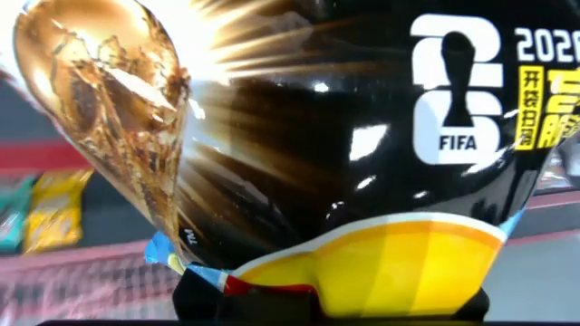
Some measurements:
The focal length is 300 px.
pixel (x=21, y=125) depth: 344 mm
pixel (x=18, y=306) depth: 560 mm
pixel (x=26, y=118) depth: 349 mm
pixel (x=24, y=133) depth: 339 mm
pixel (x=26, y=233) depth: 671 mm
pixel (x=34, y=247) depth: 659 mm
